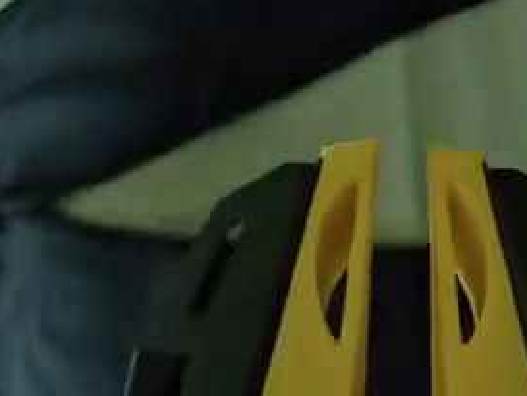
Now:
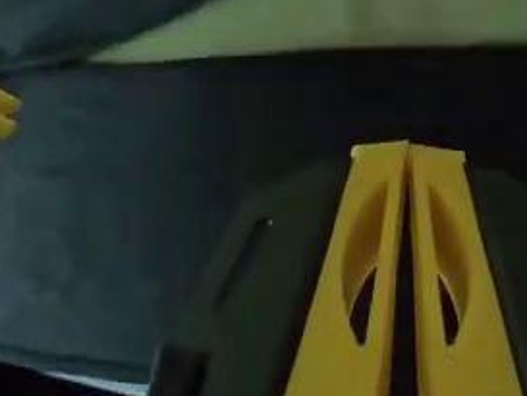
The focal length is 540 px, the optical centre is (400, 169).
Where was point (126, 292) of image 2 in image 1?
out of view
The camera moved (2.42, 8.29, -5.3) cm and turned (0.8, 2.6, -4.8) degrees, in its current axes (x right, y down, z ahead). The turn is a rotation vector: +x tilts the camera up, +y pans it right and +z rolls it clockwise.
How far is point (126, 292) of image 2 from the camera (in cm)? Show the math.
In image 1: out of view, so can't triangulate
Depth ≈ 31.6 cm
